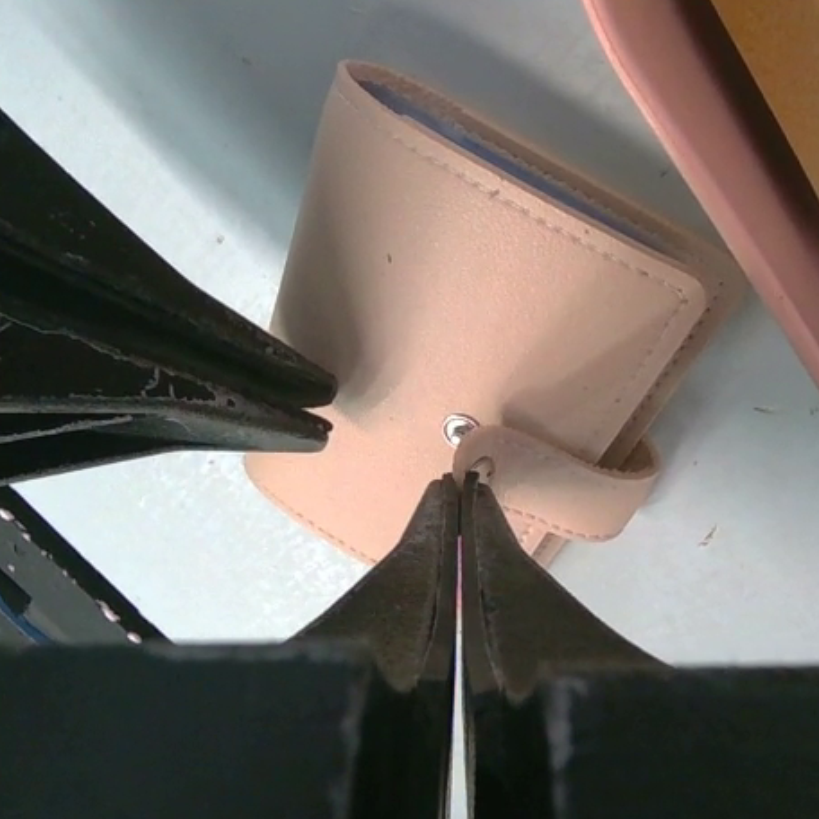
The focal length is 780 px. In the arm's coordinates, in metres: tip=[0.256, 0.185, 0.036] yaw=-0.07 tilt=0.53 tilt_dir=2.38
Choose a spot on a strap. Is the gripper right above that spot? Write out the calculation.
Strap: at (570, 496)
Spot straight below the gripper: (508, 427)
Error right in the image ≈ 0.019 m
Error up in the image ≈ 0.000 m
Image right, in the arm's axes = (cos(yaw), sin(yaw)) = (cos(-0.07), sin(-0.07)) = (0.998, -0.070)
Image up, in the arm's axes = (-sin(yaw), cos(yaw)) = (0.070, 0.998)
Move = error right × image right + error up × image up = 0.019 × (0.998, -0.070) + 0.000 × (0.070, 0.998) = (0.019, -0.001) m
New position = tip + move = (0.256, 0.185) + (0.019, -0.001) = (0.275, 0.184) m
Distance to move = √(0.019² + (-0.001)²) = 0.019 m
Lined up (within 0.02 m)? 0.019 < 0.02, so yes
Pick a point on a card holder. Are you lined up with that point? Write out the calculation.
Card holder: at (507, 308)
Spot straight below the gripper: (508, 427)
Error right in the image ≈ 0.005 m
Error up in the image ≈ 0.036 m
Image right, in the arm's axes = (cos(yaw), sin(yaw)) = (cos(-0.07), sin(-0.07)) = (0.998, -0.070)
Image up, in the arm's axes = (-sin(yaw), cos(yaw)) = (0.070, 0.998)
Move = error right × image right + error up × image up = 0.005 × (0.998, -0.070) + 0.036 × (0.070, 0.998) = (0.008, 0.036) m
New position = tip + move = (0.256, 0.185) + (0.008, 0.036) = (0.264, 0.221) m
Distance to move = √(0.008² + 0.036²) = 0.037 m
Lined up (within 0.02 m)? 0.037 ≥ 0.02, so no
